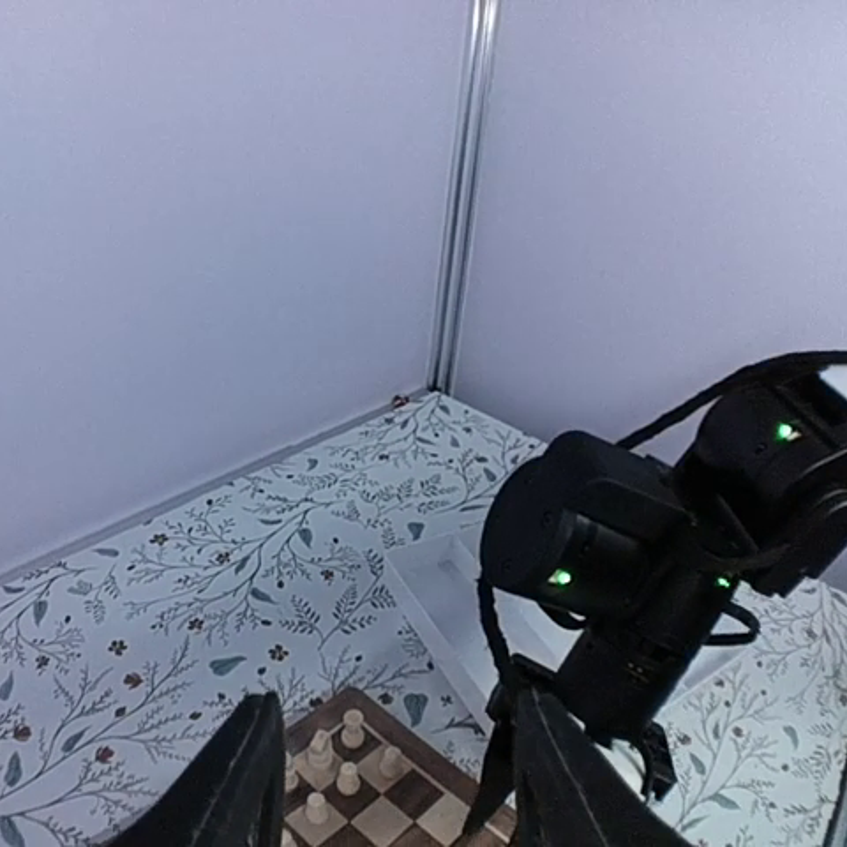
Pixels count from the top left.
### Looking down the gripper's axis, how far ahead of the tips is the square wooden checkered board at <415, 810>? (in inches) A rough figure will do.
Close to 5 in.

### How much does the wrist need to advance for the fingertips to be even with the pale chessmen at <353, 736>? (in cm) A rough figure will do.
The pale chessmen at <353, 736> is 19 cm ahead.

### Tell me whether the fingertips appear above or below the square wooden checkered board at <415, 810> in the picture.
The fingertips appear above the square wooden checkered board at <415, 810> in the picture.

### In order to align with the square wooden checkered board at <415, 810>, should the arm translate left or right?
Right, judging by the image.

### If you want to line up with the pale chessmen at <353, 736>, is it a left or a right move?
That's left.

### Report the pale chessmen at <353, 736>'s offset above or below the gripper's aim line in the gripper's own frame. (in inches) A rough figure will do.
You'd move 11 in down.

